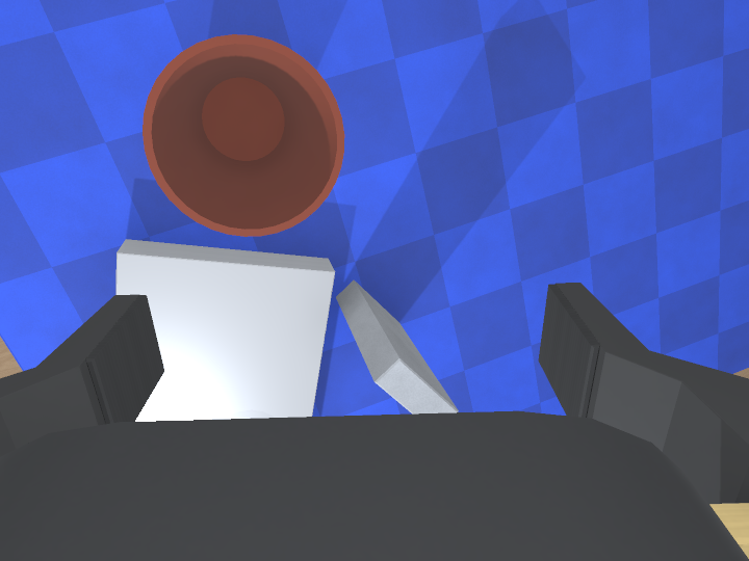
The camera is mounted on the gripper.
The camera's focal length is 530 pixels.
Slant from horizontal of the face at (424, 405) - 0°
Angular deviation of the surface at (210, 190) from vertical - 6°
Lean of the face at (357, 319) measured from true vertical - 0°
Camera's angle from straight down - 25°
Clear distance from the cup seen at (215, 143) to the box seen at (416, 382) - 8.4 cm
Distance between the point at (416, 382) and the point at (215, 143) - 17.2 cm
